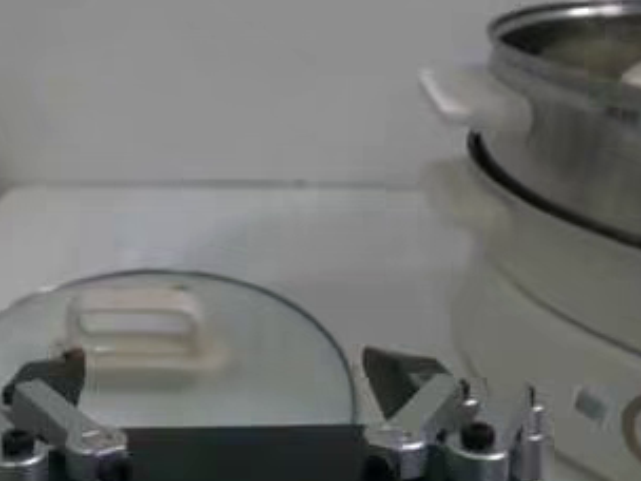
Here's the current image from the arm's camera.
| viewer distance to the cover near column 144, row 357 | 43.3 centimeters |
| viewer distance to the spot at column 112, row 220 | 66.5 centimeters |
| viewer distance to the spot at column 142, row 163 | 73.1 centimeters |
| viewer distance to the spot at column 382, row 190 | 75.5 centimeters |
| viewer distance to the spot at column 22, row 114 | 69.2 centimeters |
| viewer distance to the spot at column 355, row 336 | 52.3 centimeters |
